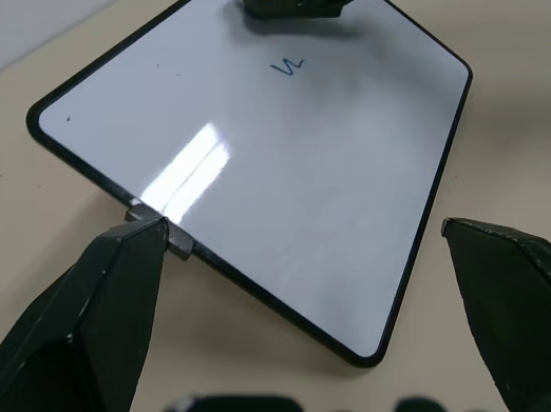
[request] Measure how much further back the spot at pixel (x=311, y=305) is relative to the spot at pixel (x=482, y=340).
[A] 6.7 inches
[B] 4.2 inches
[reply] [B]
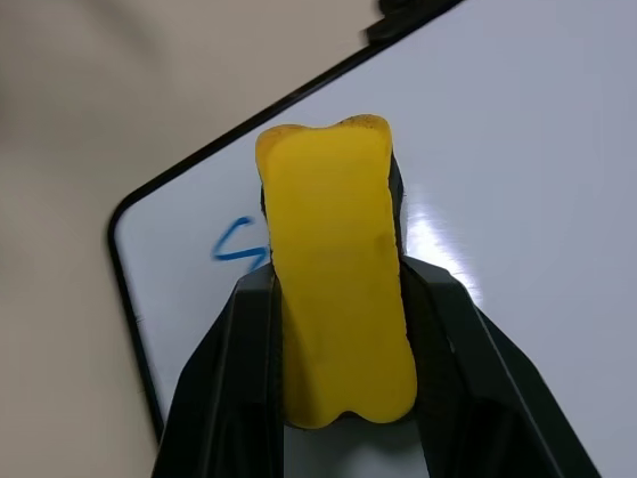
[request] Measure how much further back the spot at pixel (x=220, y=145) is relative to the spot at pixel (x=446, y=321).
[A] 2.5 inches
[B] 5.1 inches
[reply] [A]
